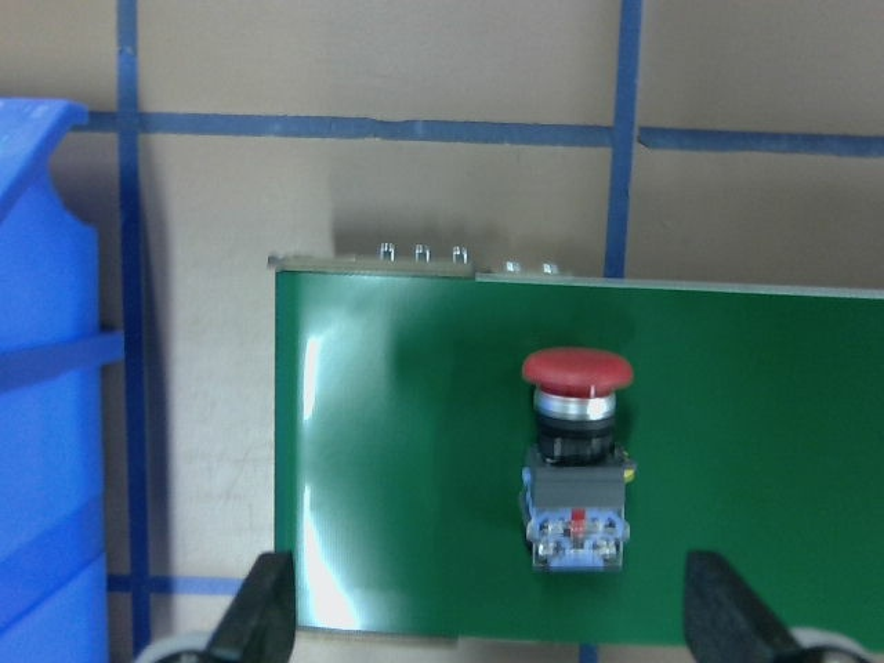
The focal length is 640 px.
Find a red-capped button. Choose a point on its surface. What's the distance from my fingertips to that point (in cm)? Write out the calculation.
Where the fingertips would meet: at (495, 563), depth ≈ 16.0 cm
Red-capped button: at (562, 372), depth ≈ 24.1 cm
Forward = object depth − fingertip depth = 24.1 − 16.0 = 8.1 cm
Right of the fingertips ≈ 3.2 cm
Down from the fingertips ≈ -4.3 cm
Straight-line distance = √(forward² + right² + down²) = √(8.1² + 3.2² + (-4.3)²) = 9.7 cm
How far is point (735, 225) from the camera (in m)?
0.31
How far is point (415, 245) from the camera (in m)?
0.32
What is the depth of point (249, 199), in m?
0.32
